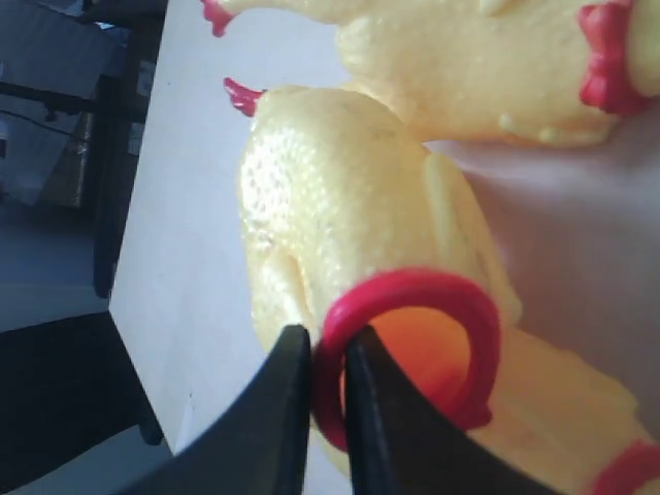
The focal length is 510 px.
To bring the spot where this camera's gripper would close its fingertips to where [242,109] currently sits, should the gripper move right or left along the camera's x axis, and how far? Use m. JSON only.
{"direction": "left", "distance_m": 0.049}

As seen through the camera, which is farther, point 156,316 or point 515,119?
point 156,316

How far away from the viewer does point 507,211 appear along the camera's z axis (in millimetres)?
220

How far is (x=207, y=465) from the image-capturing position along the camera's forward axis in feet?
0.214

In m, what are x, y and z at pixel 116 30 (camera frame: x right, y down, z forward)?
(-0.725, -0.667, 1.750)

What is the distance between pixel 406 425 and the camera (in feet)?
0.246

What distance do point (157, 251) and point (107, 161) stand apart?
4.153 feet

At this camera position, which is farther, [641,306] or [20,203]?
[20,203]

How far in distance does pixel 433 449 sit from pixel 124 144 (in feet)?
5.957

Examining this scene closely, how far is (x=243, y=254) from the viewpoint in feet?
1.391

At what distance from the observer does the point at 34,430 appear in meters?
0.987

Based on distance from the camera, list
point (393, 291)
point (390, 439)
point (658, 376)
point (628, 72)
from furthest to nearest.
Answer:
point (658, 376) → point (628, 72) → point (393, 291) → point (390, 439)

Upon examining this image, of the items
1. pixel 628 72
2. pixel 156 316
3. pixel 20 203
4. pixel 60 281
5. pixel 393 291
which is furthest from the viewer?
pixel 20 203

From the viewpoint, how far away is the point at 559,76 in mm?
157

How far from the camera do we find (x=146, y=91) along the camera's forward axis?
1.694 m

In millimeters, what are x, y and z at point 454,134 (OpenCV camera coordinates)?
(51, -37, 209)

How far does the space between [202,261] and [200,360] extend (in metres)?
0.093

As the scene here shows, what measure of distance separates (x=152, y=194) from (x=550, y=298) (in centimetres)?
57.6

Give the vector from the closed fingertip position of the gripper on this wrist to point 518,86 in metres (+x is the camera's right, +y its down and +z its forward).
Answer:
(0.063, -0.078, 0.050)

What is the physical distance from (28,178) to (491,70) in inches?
73.35

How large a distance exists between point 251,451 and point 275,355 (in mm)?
31

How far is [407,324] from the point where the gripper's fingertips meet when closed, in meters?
0.022

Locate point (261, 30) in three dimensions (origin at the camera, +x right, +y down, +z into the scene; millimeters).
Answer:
(-59, -172, 450)

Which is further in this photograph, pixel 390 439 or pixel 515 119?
pixel 515 119

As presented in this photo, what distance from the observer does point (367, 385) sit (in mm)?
89

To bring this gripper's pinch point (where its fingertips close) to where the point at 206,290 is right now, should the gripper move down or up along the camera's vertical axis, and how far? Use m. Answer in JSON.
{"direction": "down", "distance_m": 0.029}

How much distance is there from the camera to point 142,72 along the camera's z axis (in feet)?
5.560
